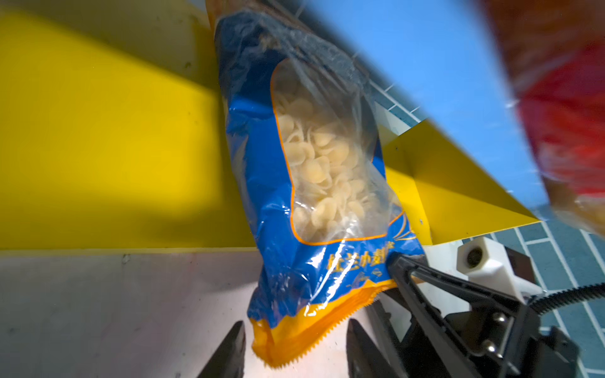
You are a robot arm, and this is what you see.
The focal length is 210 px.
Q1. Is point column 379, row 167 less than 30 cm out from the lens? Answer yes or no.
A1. yes

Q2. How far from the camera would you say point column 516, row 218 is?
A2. about 27.7 cm

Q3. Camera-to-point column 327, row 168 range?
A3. about 13.5 cm

